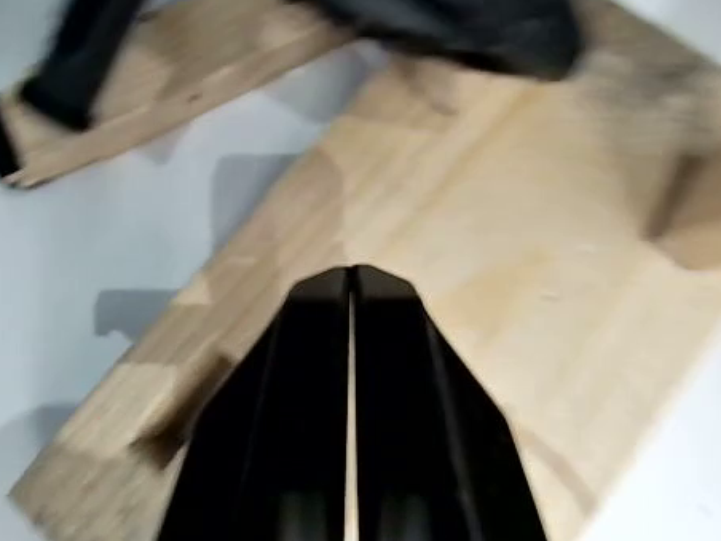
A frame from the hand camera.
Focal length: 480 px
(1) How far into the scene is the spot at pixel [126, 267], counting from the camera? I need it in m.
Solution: Roughly 0.168 m
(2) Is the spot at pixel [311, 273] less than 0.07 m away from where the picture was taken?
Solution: Nope
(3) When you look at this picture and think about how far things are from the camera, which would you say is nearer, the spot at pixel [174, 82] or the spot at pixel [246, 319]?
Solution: The spot at pixel [246, 319]
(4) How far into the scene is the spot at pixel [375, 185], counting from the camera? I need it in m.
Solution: Roughly 0.148 m
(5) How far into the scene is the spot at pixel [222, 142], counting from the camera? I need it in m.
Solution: Roughly 0.178 m
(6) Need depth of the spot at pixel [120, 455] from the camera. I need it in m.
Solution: Roughly 0.129 m
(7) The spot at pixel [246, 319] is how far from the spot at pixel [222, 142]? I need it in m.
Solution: Roughly 0.075 m
